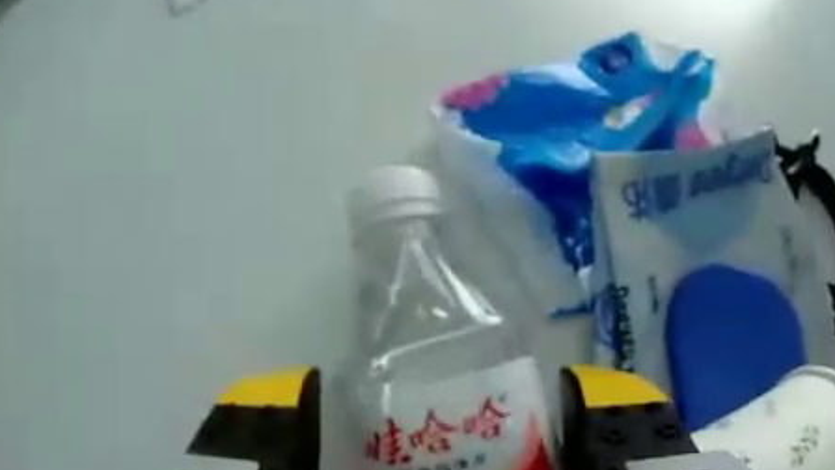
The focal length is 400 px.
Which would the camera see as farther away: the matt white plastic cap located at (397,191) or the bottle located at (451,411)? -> matt white plastic cap
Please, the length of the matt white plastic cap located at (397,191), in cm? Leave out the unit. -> 2.8
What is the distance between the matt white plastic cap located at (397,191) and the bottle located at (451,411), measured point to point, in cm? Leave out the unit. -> 6.5
